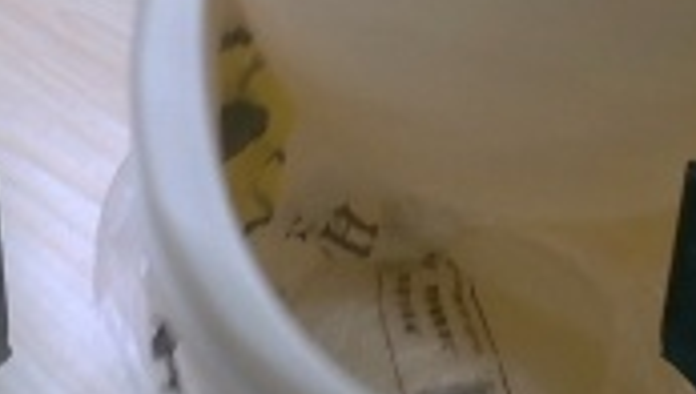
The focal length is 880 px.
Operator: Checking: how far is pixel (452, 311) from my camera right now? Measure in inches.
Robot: 10in, roughly.
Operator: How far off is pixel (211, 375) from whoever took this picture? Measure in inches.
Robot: Looks like 5in.
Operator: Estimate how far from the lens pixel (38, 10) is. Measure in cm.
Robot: The depth is 35cm.
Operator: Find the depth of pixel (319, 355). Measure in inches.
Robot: Pixel (319, 355) sits about 4in away.
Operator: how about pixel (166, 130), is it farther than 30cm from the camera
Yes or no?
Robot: no
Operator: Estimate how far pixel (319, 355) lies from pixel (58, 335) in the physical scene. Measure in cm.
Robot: Around 18cm.
